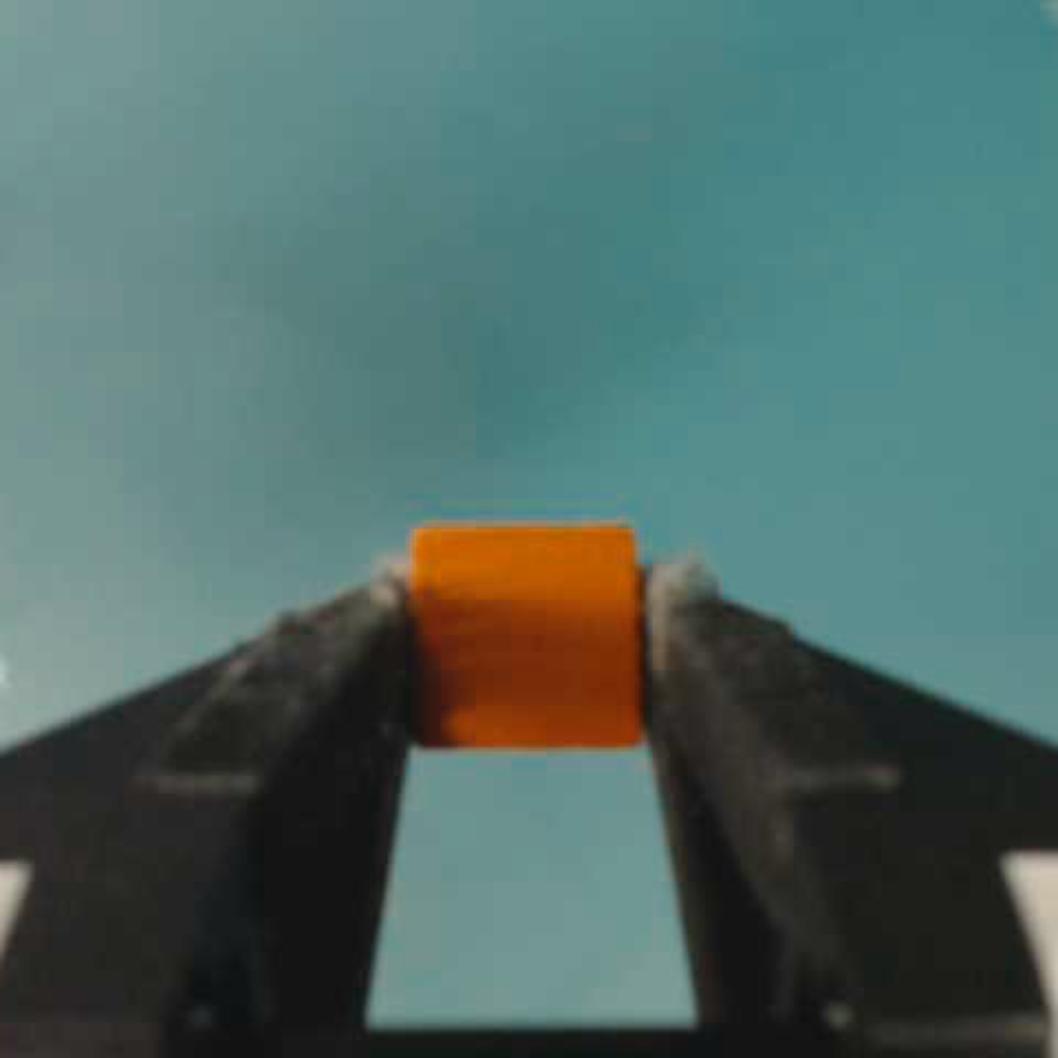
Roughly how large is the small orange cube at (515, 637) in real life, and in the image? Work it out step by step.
Physical size ≈ 2.2 cm
Opposite edges: (415, 637), (642, 637)
Size in pixels = 642 - 415 = 227 px
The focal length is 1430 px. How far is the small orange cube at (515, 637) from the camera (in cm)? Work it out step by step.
Distance from the camera = focal length · physical size / size in pixels = 1430 · 2.2 / 227 = 13.9 cm
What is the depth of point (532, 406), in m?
0.338
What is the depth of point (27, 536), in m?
0.345
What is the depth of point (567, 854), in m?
0.319
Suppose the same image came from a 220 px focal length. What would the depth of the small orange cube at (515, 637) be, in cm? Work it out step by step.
Distance from the camera = focal length · physical size / size in pixels = 220 · 2.2 / 227 = 2.1 cm
